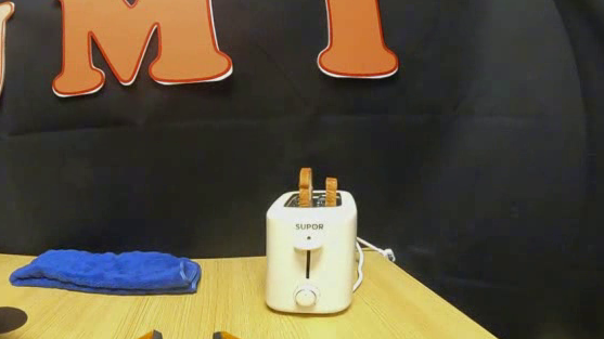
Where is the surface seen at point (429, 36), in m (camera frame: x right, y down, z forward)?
(0.252, -0.264, 0.559)

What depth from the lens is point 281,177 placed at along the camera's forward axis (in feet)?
2.065

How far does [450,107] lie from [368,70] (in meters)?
0.169

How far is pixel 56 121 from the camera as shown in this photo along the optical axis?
0.557 m

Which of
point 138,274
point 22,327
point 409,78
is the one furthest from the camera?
point 409,78

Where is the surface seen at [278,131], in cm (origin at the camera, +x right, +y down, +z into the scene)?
(-4.0, -7.5, 61.0)

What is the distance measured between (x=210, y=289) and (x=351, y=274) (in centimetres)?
24.5

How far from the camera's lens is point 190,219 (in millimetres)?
629

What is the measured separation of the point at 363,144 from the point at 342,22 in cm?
24.3

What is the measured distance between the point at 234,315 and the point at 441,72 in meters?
0.565

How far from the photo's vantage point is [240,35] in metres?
0.567

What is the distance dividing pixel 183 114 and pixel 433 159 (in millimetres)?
464

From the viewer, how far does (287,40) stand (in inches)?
22.52

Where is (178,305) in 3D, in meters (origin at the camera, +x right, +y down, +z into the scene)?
(-0.175, 0.236, 0.462)

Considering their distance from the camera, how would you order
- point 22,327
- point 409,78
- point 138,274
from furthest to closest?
point 409,78 → point 138,274 → point 22,327

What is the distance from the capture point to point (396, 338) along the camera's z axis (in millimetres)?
360

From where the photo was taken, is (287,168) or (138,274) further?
(287,168)

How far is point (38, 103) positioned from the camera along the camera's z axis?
1.786ft

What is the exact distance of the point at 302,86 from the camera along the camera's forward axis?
1.935ft

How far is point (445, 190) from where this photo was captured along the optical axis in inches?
24.30

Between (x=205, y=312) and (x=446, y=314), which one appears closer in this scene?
(x=446, y=314)

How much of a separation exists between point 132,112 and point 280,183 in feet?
1.030
